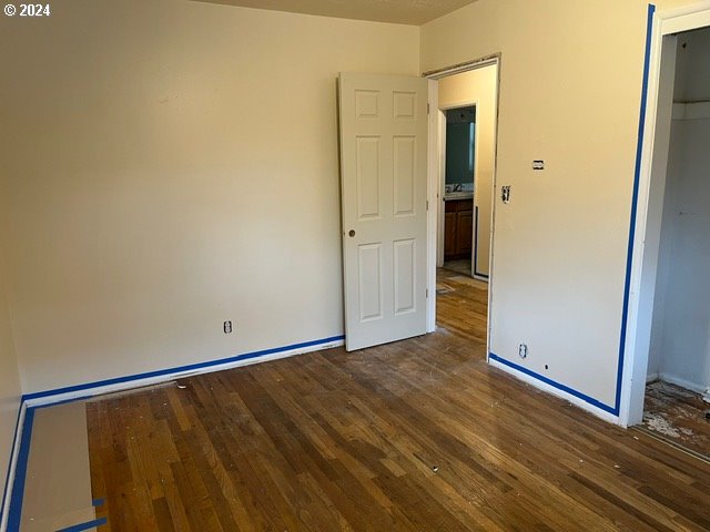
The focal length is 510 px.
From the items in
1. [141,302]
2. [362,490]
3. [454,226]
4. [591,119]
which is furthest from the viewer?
[454,226]

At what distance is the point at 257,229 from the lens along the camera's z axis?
3668 mm

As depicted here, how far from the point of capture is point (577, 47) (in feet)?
9.11

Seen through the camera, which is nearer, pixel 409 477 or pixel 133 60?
pixel 409 477

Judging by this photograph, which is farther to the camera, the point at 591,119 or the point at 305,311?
the point at 305,311

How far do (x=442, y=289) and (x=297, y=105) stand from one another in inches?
117

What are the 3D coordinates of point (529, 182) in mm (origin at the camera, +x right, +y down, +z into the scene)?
(1096, -525, 3199)

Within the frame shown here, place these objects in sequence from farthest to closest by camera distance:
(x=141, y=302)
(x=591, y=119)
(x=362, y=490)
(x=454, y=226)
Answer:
(x=454, y=226)
(x=141, y=302)
(x=591, y=119)
(x=362, y=490)

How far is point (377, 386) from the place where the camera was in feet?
11.2

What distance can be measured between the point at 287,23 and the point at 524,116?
67.6 inches

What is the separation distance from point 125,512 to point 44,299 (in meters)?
1.55

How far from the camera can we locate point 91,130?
3.07m

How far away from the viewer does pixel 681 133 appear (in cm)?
305

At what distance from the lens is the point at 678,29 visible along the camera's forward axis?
90.6 inches

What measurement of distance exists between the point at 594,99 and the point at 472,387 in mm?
1872

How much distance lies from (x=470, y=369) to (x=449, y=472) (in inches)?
49.9

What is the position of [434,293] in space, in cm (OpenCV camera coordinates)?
(68, 23, 440)

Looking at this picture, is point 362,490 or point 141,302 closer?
point 362,490

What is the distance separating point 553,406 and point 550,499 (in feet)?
2.97

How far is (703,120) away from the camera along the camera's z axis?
2.93 meters

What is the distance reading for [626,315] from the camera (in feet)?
8.91

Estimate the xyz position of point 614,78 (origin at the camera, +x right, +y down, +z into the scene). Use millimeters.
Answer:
(1326, -963, 2611)

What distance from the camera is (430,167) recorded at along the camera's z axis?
4113 mm
